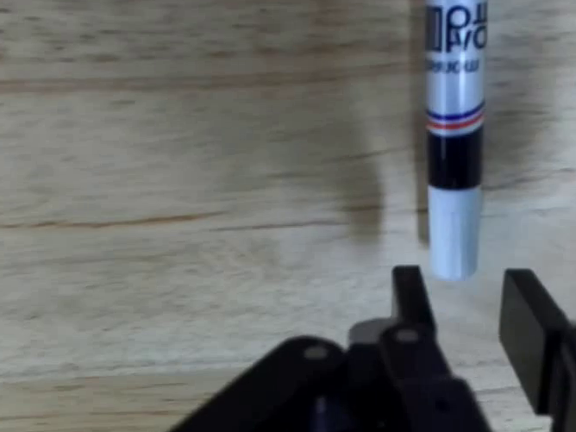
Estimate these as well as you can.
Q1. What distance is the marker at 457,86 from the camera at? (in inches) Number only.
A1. 5.9

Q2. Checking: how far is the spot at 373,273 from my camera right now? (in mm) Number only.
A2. 197

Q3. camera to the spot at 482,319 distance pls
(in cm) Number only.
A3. 20.4

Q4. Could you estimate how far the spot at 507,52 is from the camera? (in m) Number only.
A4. 0.169

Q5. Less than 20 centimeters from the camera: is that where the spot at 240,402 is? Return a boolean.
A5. true

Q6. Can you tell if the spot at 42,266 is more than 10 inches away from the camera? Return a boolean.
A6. false

